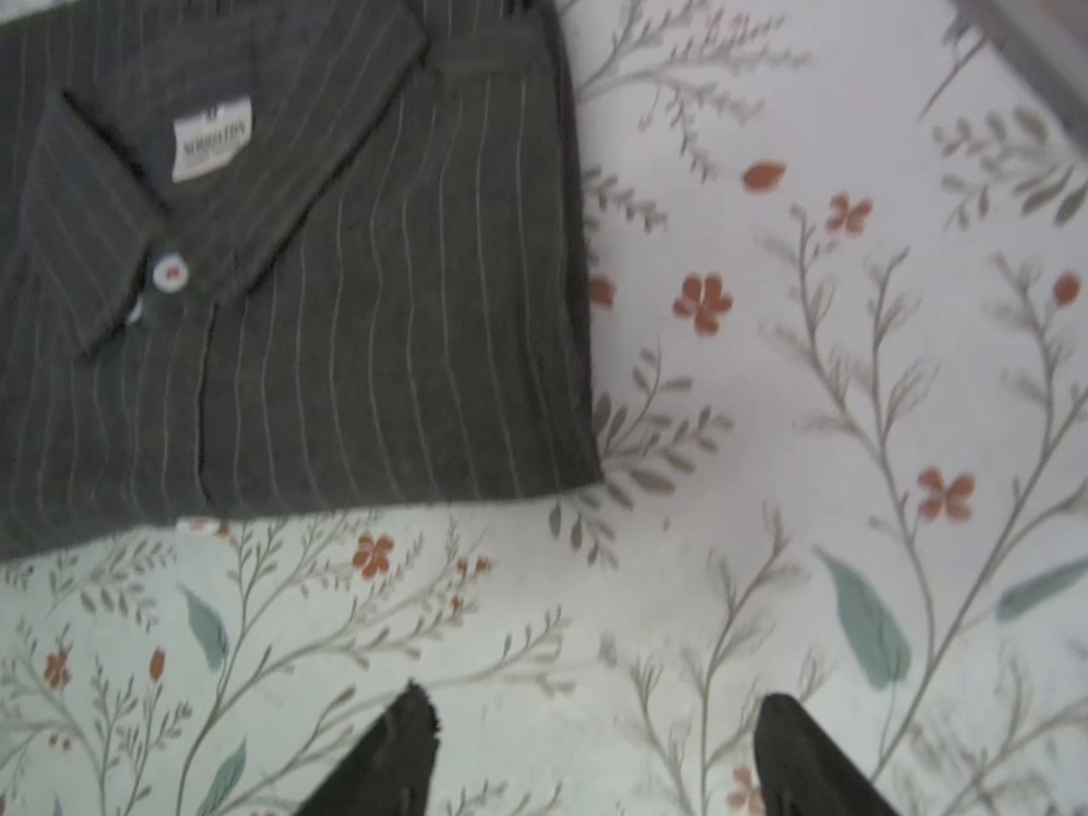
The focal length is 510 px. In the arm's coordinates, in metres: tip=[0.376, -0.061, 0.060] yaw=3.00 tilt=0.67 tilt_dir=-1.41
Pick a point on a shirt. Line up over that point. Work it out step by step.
Shirt: pixel (290, 332)
Where the gripper would land: (639, 660)
Error right in the image ≈ -0.105 m
Error up in the image ≈ 0.089 m
Image right, in the arm's axes = (cos(yaw), sin(yaw)) = (cos(3.00), sin(3.00)) = (-0.990, 0.141)
Image up, in the arm's axes = (-sin(yaw), cos(yaw)) = (-0.141, -0.990)
Move = error right × image right + error up × image up = -0.105 × (-0.990, 0.141) + 0.089 × (-0.141, -0.990) = (0.091, -0.103) m
Target = tip + move = (0.376, -0.061) + (0.091, -0.103) = (0.467, -0.164) m
Distance to move = √(0.091² + (-0.103)²) = 0.137 m
Already lined up (within 0.02 m)? 0.137 ≥ 0.02, so no
